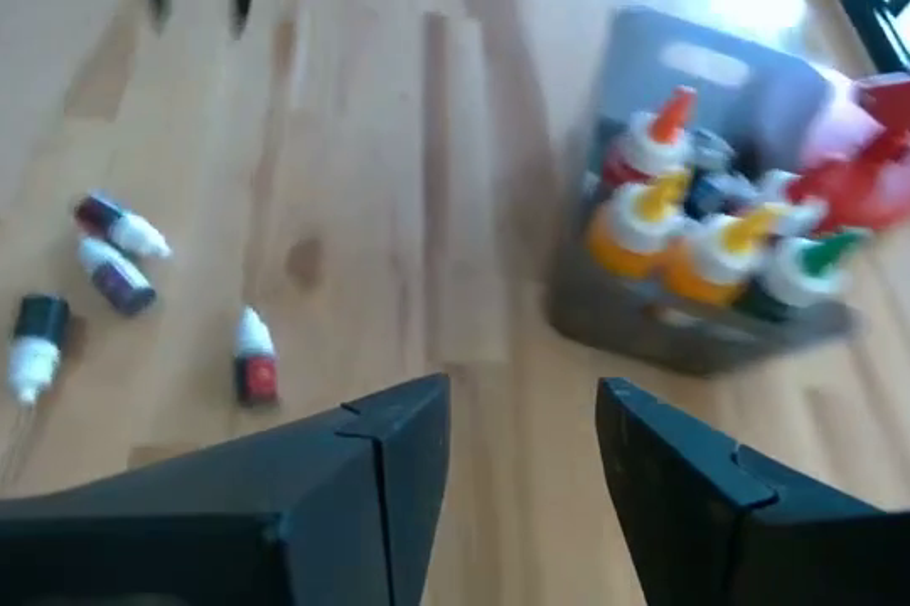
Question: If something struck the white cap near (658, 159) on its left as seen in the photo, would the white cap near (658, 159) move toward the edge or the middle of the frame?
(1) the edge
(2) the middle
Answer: (1)

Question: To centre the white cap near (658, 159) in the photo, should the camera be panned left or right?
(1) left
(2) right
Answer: (2)

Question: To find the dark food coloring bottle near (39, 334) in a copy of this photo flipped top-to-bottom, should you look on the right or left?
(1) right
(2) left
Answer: (2)

